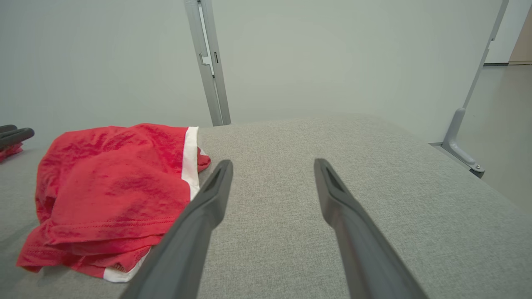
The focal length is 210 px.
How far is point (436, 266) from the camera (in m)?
0.181
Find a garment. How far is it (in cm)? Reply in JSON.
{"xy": [112, 182], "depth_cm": 20.5}
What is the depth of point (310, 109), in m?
0.744
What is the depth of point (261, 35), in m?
0.623
